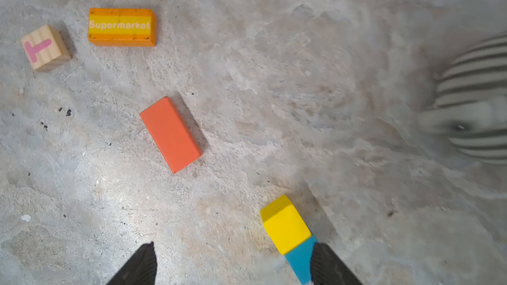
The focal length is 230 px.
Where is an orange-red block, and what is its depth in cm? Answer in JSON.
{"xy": [161, 117], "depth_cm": 21.2}
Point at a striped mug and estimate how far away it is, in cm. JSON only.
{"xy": [504, 110], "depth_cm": 15.4}
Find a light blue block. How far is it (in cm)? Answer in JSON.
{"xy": [300, 254], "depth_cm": 19.4}
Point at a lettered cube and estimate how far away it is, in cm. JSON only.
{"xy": [45, 48], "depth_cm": 21.4}
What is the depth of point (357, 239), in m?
0.223
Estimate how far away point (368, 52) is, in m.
0.225
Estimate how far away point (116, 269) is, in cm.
22.5
